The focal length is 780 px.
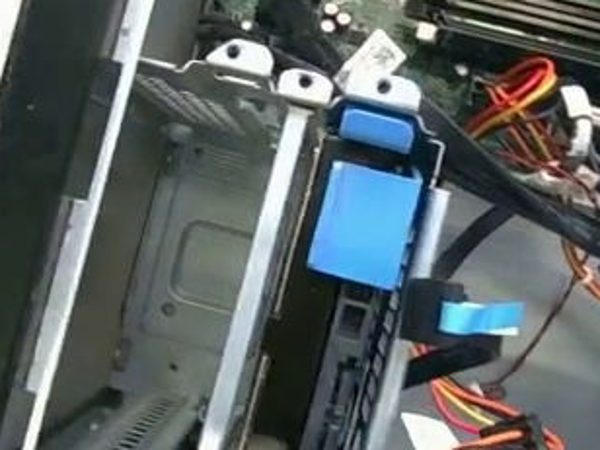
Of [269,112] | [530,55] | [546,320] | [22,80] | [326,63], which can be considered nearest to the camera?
[22,80]

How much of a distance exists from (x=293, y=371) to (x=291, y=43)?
134 millimetres

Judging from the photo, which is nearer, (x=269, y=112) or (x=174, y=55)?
(x=269, y=112)

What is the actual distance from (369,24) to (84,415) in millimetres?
190

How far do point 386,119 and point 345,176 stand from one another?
0.054 feet

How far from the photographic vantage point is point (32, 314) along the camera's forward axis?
0.170 m

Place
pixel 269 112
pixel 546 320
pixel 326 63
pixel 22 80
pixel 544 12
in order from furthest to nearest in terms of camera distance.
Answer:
pixel 546 320 > pixel 544 12 > pixel 326 63 > pixel 269 112 > pixel 22 80

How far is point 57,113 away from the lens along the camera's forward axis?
0.166 meters

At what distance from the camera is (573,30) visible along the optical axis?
309mm

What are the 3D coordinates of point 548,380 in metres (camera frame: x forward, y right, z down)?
(0.336, 0.106, 0.066)

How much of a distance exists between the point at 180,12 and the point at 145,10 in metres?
0.110

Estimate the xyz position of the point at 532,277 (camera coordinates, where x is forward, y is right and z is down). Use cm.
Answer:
(33.6, 9.9, 2.2)

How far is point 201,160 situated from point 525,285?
149 mm

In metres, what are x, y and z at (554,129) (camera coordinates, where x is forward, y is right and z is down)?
(0.265, 0.086, -0.033)

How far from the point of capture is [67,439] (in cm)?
24.6

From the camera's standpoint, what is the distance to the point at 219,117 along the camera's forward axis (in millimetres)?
276

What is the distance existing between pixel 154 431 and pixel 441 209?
14.0cm

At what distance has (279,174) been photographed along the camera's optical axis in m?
0.184

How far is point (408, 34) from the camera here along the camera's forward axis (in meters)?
0.319

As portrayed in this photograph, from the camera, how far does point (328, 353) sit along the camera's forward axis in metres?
0.186

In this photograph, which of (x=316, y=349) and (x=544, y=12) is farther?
(x=544, y=12)

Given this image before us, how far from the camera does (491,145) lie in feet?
0.892

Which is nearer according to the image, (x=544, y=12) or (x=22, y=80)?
(x=22, y=80)
